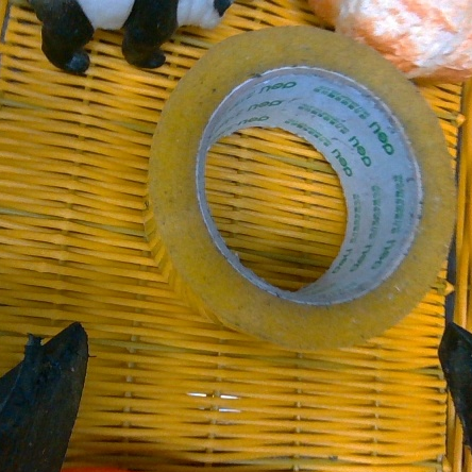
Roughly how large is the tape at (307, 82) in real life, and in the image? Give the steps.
Actual size ≈ 10.8 cm
Edges: (154, 134), (449, 241)
Size in the image = √((449 - 154)² + (241 - 134)²) = 314 px
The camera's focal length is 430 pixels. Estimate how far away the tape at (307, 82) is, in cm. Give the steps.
Distance = focal length × actual size / size in the image = 430 × 10.8 / 314 = 14.8 cm
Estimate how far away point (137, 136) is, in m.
0.178
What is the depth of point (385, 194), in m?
0.165
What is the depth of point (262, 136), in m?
0.190
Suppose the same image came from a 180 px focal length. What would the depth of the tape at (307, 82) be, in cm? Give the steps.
Distance = focal length × actual size / size in the image = 180 × 10.8 / 314 = 6.2 cm
